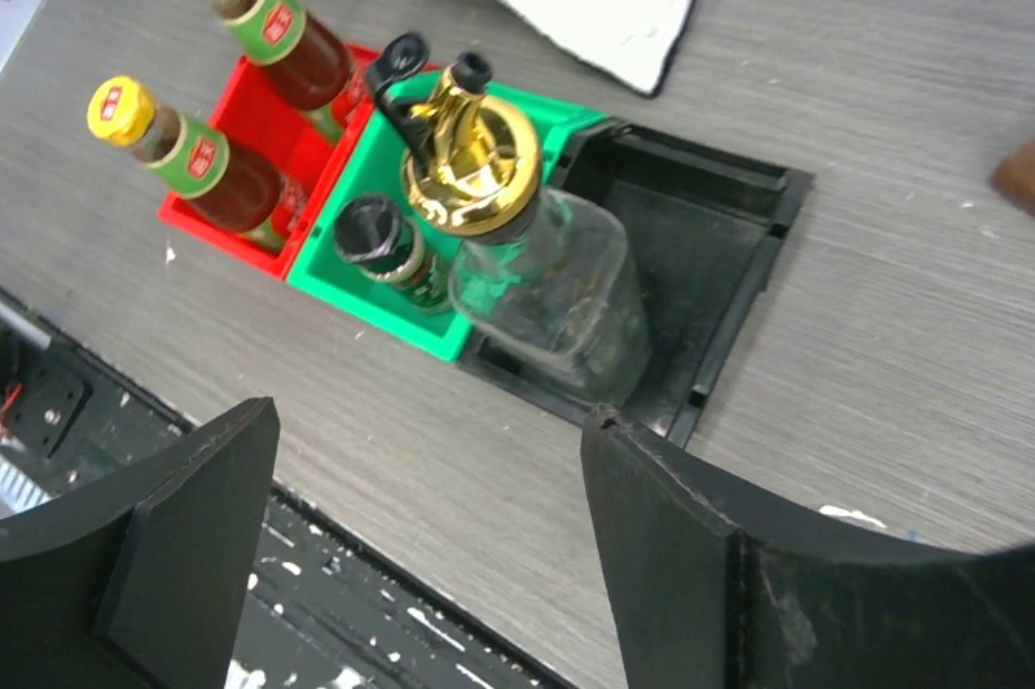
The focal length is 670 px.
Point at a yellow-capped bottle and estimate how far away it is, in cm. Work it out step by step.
Position in the image: (297, 51)
Opposite edges: (246, 56), (299, 3)
Apparent span = √((299 - 246)² + (56 - 3)²) = 75 px
Physical span ≈ 4.1 cm
Depth = focal length · physical span / apparent span = 670 · 4.1 / 75 = 36.6 cm
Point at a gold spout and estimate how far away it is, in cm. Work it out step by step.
Position in the image: (475, 187)
Opposite edges: (431, 223), (500, 101)
Apparent span = √((500 - 431)² + (223 - 101)²) = 140 px
Physical span ≈ 3.3 cm
Depth = focal length · physical span / apparent span = 670 · 3.3 / 140 = 15.8 cm
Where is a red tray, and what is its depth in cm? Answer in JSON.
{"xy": [264, 125], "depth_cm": 49.0}
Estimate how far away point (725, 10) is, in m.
0.426
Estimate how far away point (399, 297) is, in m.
0.433
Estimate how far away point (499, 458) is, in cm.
41.2
